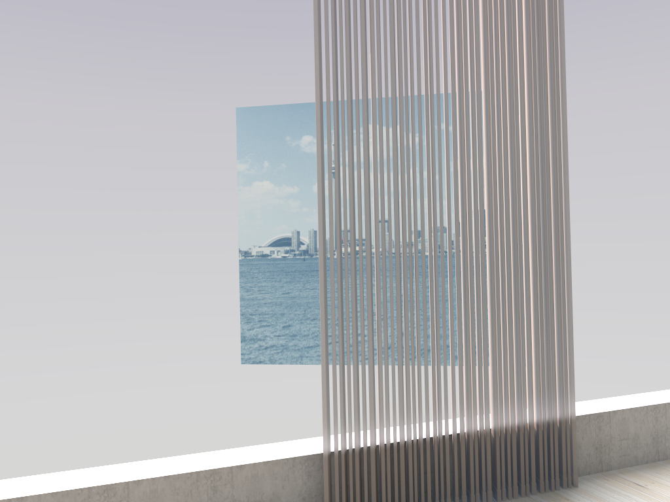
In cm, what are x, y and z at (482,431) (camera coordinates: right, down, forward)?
(57, 69, 223)

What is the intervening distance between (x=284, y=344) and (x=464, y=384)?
3096 centimetres

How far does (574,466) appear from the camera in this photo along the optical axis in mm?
2386

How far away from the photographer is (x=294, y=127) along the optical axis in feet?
107

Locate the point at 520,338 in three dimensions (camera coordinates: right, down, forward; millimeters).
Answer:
(736, 349, 2301)

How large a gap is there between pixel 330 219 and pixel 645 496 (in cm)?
165

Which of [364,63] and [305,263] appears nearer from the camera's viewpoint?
[364,63]

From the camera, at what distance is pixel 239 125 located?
109 feet

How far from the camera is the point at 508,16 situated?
2323 millimetres

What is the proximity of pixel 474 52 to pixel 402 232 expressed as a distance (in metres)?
0.77

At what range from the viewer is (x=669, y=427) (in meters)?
2.68

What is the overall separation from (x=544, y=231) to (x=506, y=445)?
0.87 m

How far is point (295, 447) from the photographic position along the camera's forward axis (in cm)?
216

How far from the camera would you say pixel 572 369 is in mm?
2393

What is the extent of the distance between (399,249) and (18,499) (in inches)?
57.5

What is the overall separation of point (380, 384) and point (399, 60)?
3.90ft

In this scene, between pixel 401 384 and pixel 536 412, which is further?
pixel 536 412

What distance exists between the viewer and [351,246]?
2063 mm

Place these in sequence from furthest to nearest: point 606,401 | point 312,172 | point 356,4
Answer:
point 312,172 → point 606,401 → point 356,4

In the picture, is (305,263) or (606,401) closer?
(606,401)

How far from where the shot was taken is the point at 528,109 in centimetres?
237

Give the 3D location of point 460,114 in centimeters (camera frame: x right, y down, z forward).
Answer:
(48, -53, 224)

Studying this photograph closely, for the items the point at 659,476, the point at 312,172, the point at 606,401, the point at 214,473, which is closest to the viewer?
the point at 214,473
